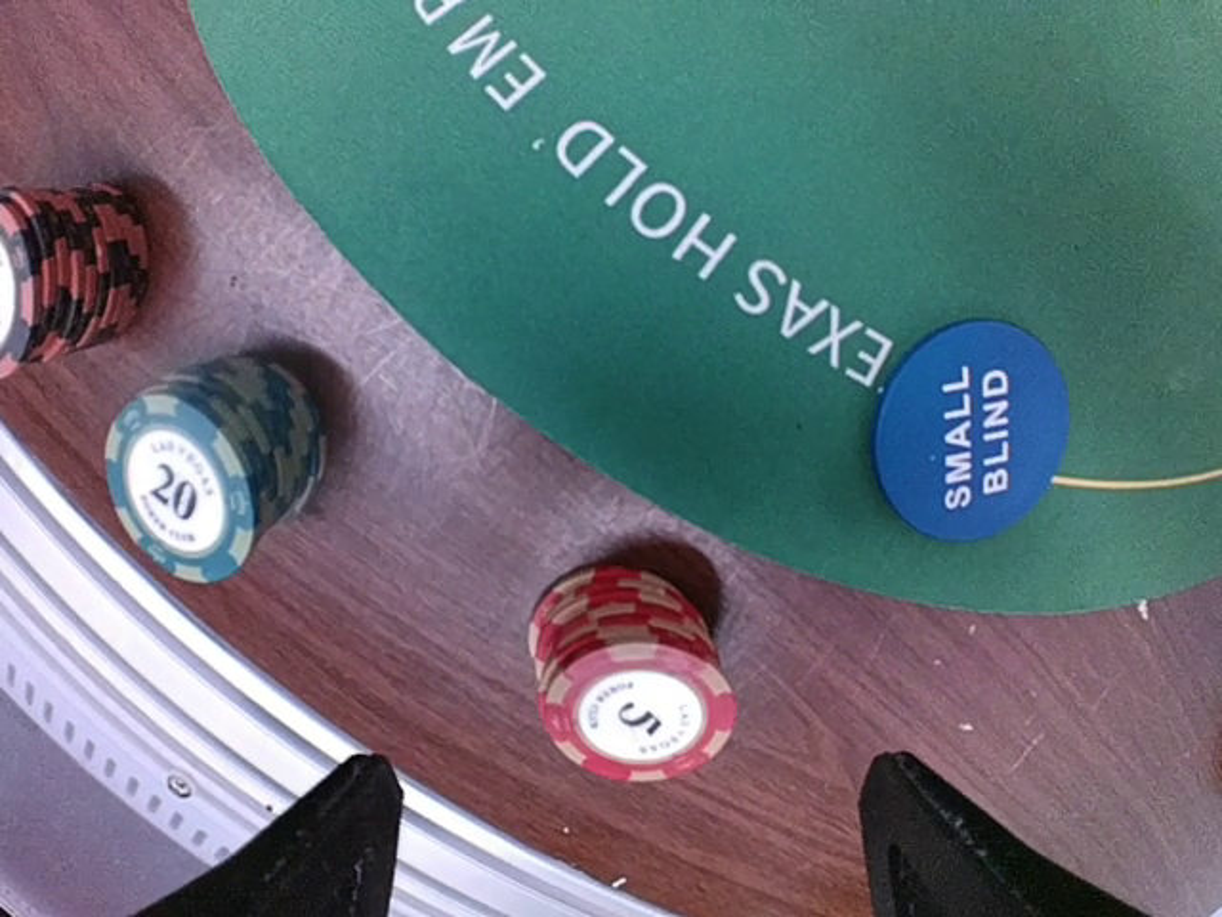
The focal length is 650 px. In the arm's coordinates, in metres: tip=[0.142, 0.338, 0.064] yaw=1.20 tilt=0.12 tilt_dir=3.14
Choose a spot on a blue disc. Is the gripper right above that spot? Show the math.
Blue disc: at (974, 411)
Spot straight below the gripper: (637, 681)
Gap right in the picture ≈ 0.070 m
Gap up in the picture ≈ 0.051 m
Picture right, in the arm's axes = (cos(yaw), sin(yaw)) = (cos(1.20), sin(1.20)) = (0.362, 0.932)
Picture up, in the arm's axes = (-sin(yaw), cos(yaw)) = (-0.932, 0.362)
Move = gap right * picture right + gap up * picture up = 0.070 * (0.362, 0.932) + 0.051 * (-0.932, 0.362) = (-0.022, 0.084) m
New position = tip + move = (0.142, 0.338) + (-0.022, 0.084) = (0.120, 0.422) m
Length of the move = sqrt((-0.022)^2 + 0.084^2) = 0.087 m
Lined up (within 0.02 m)? 0.087 >= 0.02, so no
